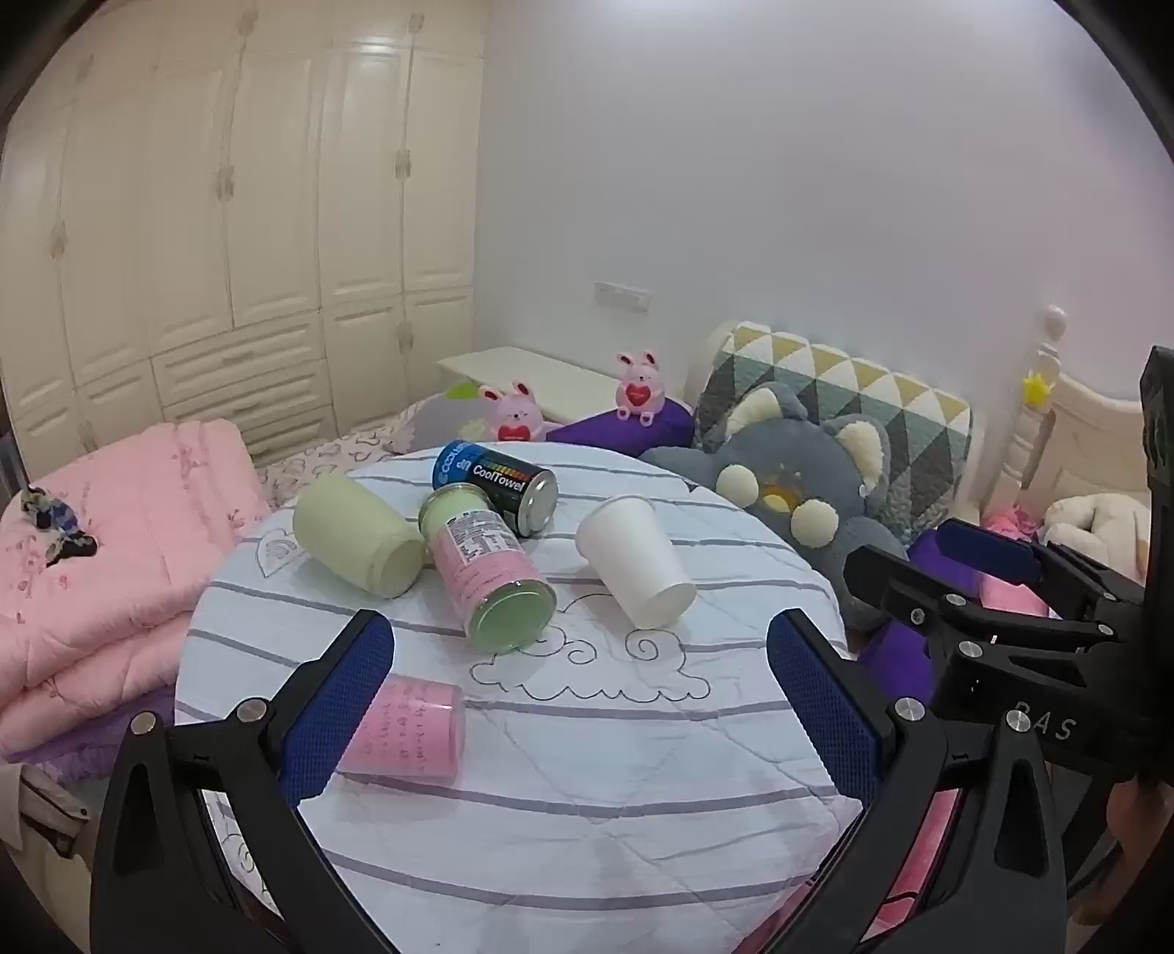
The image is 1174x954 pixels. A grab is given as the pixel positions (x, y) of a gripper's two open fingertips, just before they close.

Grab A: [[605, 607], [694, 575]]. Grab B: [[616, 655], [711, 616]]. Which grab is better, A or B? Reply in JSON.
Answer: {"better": "A", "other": "misses"}

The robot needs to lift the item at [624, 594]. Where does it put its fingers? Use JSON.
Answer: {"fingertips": [[585, 572], [681, 547]]}

